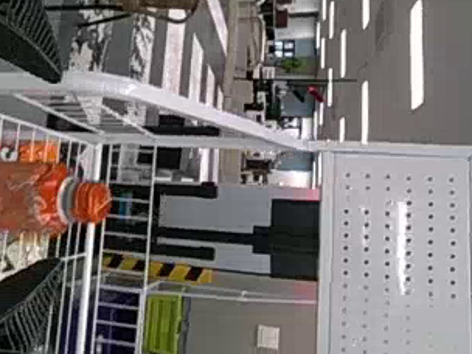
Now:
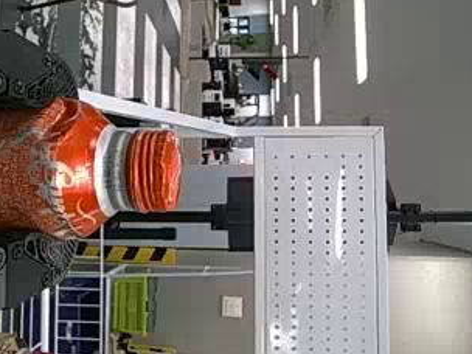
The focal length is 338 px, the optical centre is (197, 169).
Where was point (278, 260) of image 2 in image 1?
[347, 295]
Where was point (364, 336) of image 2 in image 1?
out of view
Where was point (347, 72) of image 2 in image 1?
[399, 96]
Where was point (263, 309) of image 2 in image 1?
[326, 353]
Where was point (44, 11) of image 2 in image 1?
[99, 28]
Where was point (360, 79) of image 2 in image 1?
[415, 105]
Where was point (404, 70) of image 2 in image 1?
[467, 96]
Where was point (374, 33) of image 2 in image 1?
[433, 56]
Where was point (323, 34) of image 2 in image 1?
[374, 58]
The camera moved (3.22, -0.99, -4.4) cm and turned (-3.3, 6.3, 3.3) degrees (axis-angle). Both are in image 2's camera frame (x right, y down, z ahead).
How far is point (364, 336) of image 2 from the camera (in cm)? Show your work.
In image 1: out of view, so can't triangulate
Depth by eye ≈ 48.9 cm
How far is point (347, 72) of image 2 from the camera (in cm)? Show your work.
In image 1: (399, 96)
Lens distortion: small
Without the rotation = (399, 96) rotated by (3.3, -6.3, -3.3) degrees = (349, 70)
Parallax in x = 349 − 347 = 2 px, too small to triangulate
Depth by eye ≈ 457.2 cm
